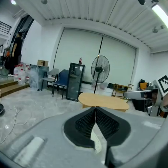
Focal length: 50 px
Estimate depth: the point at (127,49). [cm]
173.0 centimeters.

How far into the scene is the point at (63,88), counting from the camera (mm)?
1551 millimeters.

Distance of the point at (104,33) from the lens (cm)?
163.8 centimeters.

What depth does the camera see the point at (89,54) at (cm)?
196.0 centimeters.

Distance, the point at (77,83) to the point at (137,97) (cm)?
143.2 centimeters.

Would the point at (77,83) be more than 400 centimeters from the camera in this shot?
No.

